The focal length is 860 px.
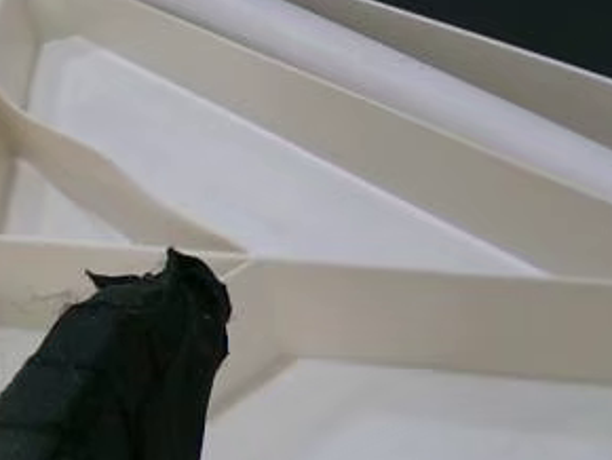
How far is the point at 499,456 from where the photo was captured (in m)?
0.186

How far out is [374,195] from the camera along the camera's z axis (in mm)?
266

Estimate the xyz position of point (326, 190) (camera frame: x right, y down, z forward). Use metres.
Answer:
(0.007, -0.012, 0.271)

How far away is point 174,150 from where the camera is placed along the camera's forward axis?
0.303 metres

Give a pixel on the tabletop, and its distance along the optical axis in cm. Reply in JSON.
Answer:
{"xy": [391, 243], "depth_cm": 24.4}

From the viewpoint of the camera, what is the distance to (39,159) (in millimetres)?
309

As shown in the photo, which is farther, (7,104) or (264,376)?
(7,104)

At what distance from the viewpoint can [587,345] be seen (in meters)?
0.194

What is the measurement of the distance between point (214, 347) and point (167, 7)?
0.290 meters

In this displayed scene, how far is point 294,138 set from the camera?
297mm

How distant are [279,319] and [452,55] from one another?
120 millimetres

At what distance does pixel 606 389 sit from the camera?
196 millimetres

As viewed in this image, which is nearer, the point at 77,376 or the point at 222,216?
the point at 77,376

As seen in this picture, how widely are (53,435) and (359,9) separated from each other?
10.39 inches

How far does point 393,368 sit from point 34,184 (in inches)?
5.91

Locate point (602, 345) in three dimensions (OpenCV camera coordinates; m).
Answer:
(0.068, 0.027, 0.193)

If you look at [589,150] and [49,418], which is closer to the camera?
[49,418]

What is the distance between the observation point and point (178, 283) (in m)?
0.098
